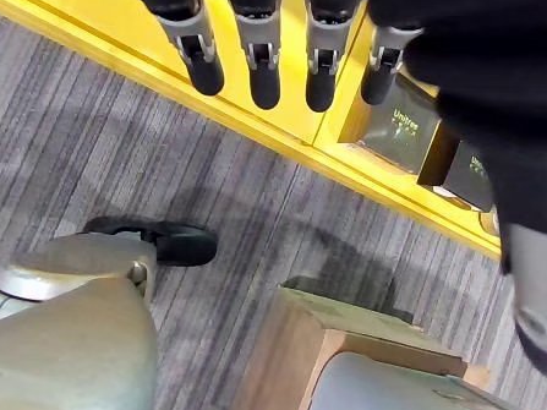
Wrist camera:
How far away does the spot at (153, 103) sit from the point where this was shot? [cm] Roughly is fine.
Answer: 58 cm.
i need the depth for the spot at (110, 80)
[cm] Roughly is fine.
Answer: 56 cm.
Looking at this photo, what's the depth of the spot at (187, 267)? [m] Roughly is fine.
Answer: 0.63 m.
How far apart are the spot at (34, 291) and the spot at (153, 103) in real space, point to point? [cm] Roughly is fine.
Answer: 33 cm.
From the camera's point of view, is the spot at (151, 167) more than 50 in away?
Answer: Nope.
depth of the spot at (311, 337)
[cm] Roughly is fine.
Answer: 59 cm.
